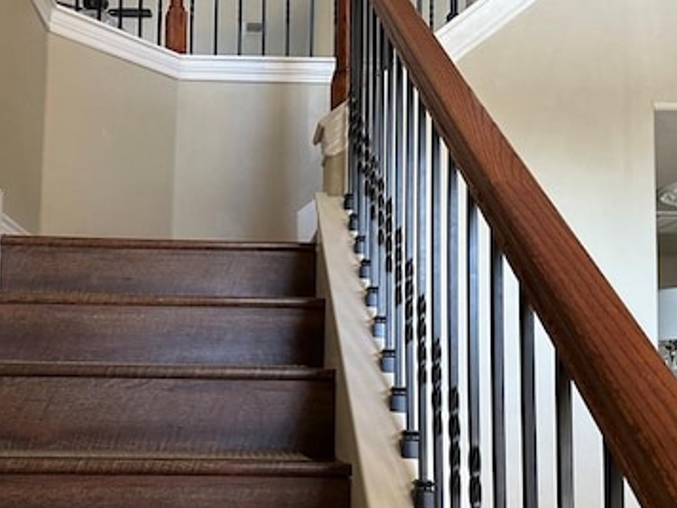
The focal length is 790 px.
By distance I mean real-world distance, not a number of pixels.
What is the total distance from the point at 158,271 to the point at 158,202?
128 cm

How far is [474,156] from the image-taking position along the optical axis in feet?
3.34

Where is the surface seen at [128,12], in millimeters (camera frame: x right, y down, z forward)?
(-1170, -1337, 4425)

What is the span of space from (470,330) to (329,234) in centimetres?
92

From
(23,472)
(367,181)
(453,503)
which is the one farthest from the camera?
(367,181)

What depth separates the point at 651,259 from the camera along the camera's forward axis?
2558 millimetres

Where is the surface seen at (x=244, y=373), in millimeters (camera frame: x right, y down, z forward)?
(-199, 253, 1656)

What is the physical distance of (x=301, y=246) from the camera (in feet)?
7.27

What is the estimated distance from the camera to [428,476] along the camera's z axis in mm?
1330

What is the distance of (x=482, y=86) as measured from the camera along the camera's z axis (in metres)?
2.56

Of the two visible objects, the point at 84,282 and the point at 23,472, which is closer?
the point at 23,472

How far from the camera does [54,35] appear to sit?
9.25 ft

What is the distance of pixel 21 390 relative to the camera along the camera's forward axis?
1610 millimetres

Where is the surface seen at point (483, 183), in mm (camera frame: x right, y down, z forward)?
(168, -81, 976)

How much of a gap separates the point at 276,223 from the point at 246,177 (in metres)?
0.25

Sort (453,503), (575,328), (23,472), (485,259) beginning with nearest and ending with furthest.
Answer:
(575,328)
(453,503)
(23,472)
(485,259)

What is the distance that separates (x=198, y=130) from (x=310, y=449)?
87.8 inches

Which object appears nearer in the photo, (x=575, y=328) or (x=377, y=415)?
(x=575, y=328)

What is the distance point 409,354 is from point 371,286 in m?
0.39

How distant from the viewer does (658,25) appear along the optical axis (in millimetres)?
2630

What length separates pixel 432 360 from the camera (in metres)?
1.21

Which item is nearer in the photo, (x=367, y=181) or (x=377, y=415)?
(x=377, y=415)

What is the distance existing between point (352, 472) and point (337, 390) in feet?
0.83
